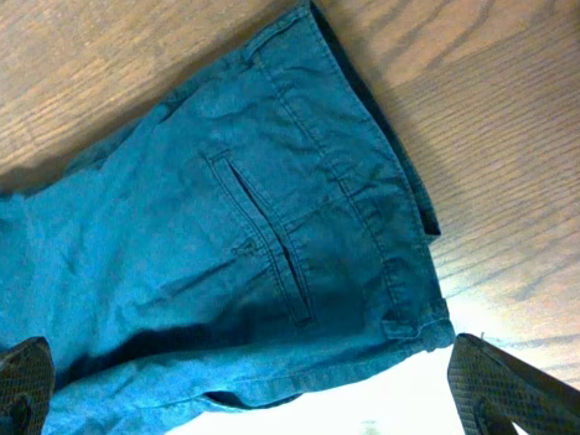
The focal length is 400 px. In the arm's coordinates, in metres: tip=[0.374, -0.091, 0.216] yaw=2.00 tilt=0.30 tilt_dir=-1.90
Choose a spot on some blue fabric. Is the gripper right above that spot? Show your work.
Blue fabric: at (215, 267)
Where the gripper would land: (312, 204)
Error right in the picture ≈ -0.078 m
Error up in the picture ≈ -0.057 m
Picture right, in the arm's axes = (cos(yaw), sin(yaw)) = (cos(2.00), sin(2.00)) = (-0.416, 0.909)
Picture up, in the arm's axes = (-sin(yaw), cos(yaw)) = (-0.909, -0.416)
Move = error right × picture right + error up × picture up = -0.078 × (-0.416, 0.909) + (-0.057) × (-0.909, -0.416) = (0.084, -0.047) m
Target = tip + move = (0.374, -0.091) + (0.084, -0.047) = (0.458, -0.138) m
Length of the move = √(0.084² + (-0.047)²) = 0.096 m
Lined up (within 0.02 m)? 0.096 ≥ 0.02, so no
